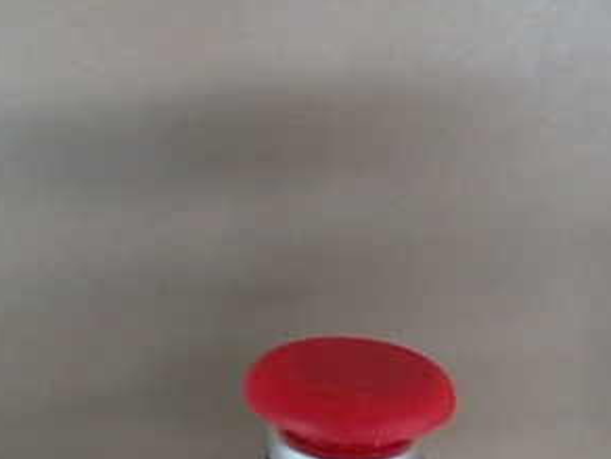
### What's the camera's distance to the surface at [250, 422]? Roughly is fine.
11 in

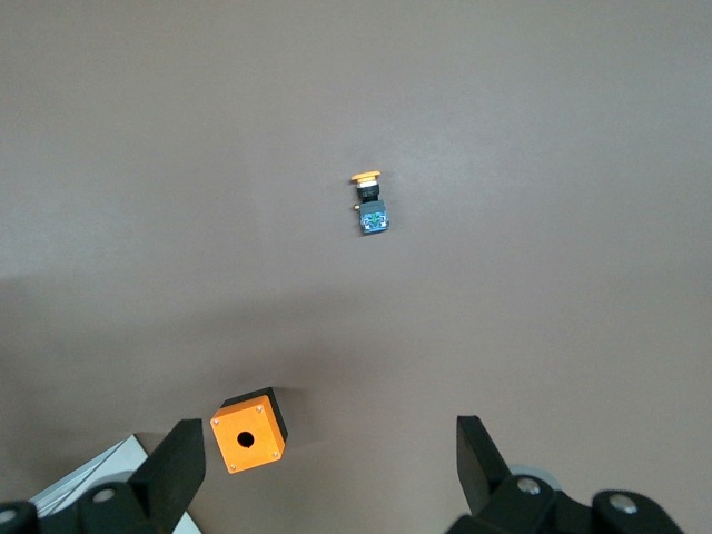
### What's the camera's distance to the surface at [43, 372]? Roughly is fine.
24 in

